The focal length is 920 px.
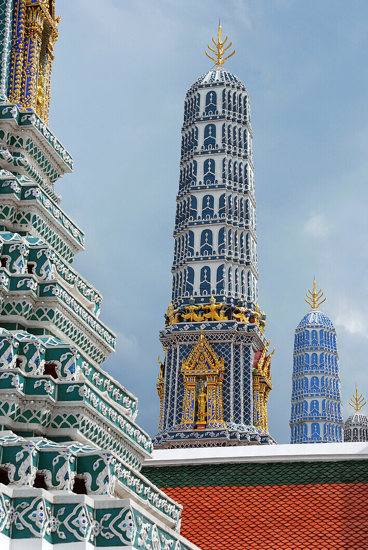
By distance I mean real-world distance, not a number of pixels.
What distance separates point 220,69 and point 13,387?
3459 centimetres

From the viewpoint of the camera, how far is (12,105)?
1260 cm

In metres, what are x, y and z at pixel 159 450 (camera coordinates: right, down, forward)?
(-0.50, 3.50, 18.29)

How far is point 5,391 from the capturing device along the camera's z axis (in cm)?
960

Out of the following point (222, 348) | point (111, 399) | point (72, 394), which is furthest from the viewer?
point (222, 348)

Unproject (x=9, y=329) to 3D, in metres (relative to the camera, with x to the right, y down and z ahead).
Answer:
(-2.05, 0.65, 10.82)

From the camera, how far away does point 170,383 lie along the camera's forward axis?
3642cm

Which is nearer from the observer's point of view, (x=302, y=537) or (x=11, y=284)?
(x=11, y=284)

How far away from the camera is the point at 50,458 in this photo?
9151 mm

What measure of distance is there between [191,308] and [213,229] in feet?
11.7

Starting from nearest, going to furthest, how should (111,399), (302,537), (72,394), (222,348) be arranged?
1. (72,394)
2. (111,399)
3. (302,537)
4. (222,348)

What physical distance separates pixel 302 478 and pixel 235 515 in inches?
56.2

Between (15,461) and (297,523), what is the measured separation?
8.09m

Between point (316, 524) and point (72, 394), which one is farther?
point (316, 524)

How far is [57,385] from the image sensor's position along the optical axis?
10266 mm

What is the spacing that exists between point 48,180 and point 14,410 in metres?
4.63

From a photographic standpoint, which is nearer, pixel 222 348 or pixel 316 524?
pixel 316 524

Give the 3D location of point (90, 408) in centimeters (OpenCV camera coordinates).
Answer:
(-107, 152, 1046)

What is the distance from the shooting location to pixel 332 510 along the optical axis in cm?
1580

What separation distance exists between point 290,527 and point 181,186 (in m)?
25.6

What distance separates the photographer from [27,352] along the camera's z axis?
33.6 feet

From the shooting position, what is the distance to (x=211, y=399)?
35.1 meters

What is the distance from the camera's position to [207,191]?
38681mm
